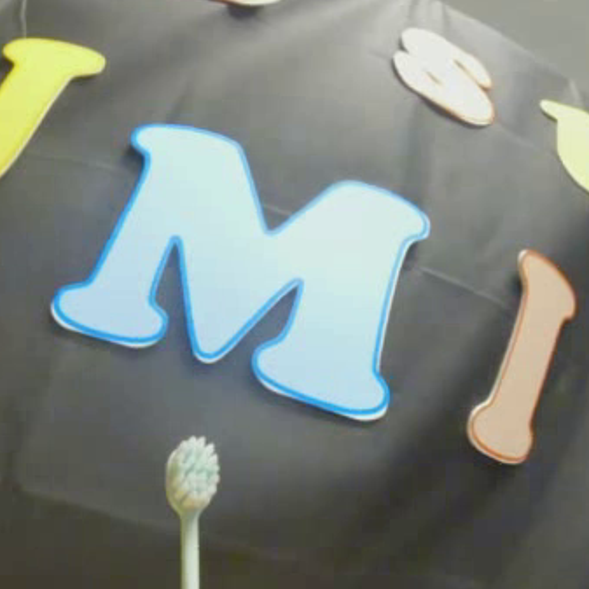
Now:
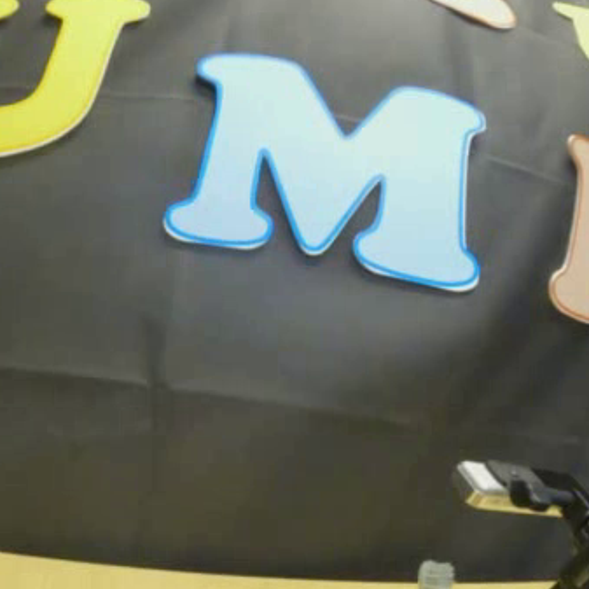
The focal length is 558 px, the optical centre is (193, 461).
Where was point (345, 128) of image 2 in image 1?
[271, 222]
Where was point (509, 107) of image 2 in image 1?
[461, 213]
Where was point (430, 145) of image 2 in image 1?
[361, 252]
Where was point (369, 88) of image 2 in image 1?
[311, 179]
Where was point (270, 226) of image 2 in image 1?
[164, 324]
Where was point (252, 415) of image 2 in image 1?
[107, 529]
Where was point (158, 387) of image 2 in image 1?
[9, 484]
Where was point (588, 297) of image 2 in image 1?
[511, 435]
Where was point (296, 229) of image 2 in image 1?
[192, 332]
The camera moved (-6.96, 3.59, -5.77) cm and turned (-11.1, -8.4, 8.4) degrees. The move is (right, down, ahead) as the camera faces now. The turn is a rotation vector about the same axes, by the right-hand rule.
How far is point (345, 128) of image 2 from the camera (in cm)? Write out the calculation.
In image 1: (271, 222)
Lens distortion: too large to triangulate
Depth by eye: about 56.9 cm
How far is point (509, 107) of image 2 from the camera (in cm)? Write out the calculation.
In image 1: (461, 213)
Lens distortion: too large to triangulate
Depth by eye: about 55.1 cm
